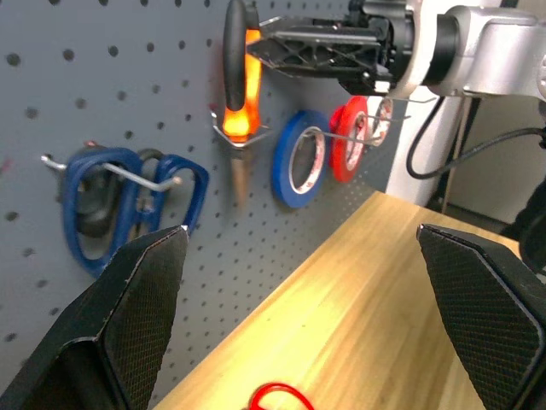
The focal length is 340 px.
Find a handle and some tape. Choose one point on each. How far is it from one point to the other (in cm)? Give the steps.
Handle: at (171, 164), depth ≈ 22.3 cm
Tape: at (305, 124), depth ≈ 36.8 cm
Gap in the image plane ≈ 12.1 cm
Depth gap = 36.8 − 22.3 = 14.5 cm
Total distance = √(gap in the image plane² + depth gap²) = √(12.1² + 14.5²) = 18.9 cm
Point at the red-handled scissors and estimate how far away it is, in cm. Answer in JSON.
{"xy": [270, 388], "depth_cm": 35.0}
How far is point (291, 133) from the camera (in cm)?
34.9
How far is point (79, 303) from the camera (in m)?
0.065
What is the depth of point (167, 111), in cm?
23.8
